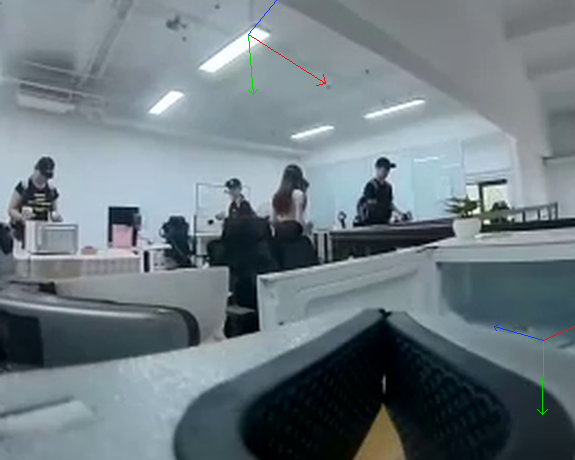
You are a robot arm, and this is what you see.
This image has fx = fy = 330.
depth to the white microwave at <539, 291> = 2.1 ft
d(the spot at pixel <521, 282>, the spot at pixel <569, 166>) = 17.4 ft
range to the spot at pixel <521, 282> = 2.3 ft
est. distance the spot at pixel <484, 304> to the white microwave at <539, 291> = 0.5 ft
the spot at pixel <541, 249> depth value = 1.5 ft
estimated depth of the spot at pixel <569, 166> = 13.2 ft
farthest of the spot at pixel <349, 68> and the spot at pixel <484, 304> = The spot at pixel <349, 68>
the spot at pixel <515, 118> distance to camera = 10.9 ft
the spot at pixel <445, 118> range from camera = 15.5 ft
